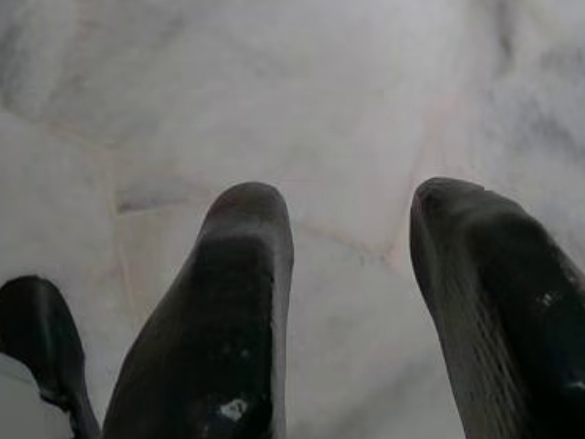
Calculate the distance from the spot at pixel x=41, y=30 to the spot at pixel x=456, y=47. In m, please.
0.447 metres.
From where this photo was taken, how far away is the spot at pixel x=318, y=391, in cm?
66.1 centimetres.
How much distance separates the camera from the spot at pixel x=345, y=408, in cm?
66.4 centimetres.
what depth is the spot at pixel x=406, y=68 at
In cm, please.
69.0 centimetres.
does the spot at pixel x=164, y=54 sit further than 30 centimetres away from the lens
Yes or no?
Yes.
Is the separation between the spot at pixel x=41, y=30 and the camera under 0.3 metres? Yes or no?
No.
